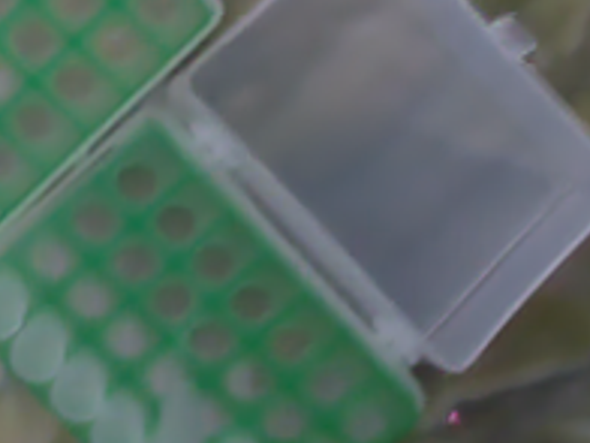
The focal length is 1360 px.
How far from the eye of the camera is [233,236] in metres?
0.402

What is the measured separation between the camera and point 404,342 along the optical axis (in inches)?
16.60

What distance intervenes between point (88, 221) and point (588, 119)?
0.736 feet

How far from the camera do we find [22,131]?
1.280 ft

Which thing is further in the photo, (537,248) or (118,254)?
(537,248)

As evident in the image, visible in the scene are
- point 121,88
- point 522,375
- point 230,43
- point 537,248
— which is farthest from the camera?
point 522,375

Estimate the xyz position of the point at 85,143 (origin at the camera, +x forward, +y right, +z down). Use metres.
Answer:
(0.393, -0.061, -0.023)

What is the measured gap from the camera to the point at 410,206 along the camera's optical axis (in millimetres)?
535

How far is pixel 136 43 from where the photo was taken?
1.269 ft

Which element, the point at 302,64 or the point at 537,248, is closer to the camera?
the point at 537,248

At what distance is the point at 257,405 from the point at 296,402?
1.2 centimetres

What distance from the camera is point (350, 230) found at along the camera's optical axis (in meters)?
0.536

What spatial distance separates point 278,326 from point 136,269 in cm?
4.6

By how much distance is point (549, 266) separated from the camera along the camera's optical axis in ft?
1.420

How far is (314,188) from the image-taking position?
20.94 inches

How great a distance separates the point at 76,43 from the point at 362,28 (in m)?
0.162

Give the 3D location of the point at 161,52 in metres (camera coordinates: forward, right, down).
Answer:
(0.388, -0.039, -0.049)

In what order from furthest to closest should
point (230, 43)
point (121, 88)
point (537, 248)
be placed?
point (230, 43), point (537, 248), point (121, 88)

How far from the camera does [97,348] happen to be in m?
0.405

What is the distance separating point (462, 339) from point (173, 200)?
0.341ft

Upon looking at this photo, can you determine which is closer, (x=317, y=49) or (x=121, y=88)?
(x=121, y=88)

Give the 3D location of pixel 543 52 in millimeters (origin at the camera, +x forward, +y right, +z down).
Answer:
(527, 95, -65)

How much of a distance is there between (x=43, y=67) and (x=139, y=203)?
49mm
